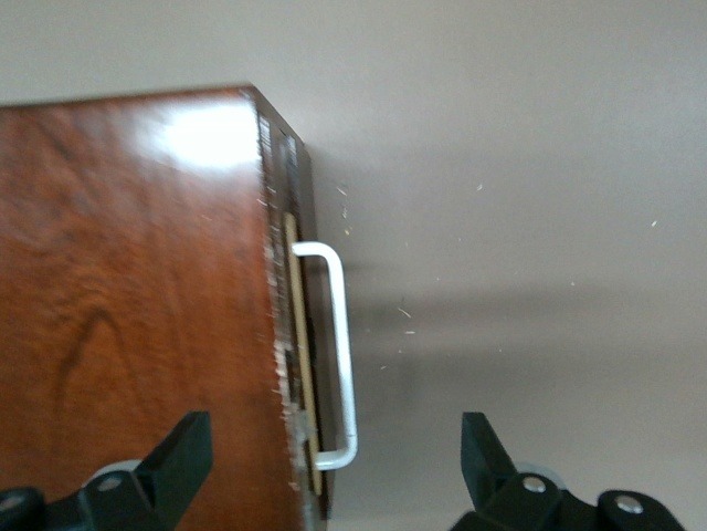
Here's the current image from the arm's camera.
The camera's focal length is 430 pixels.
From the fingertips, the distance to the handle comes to 15.9cm.
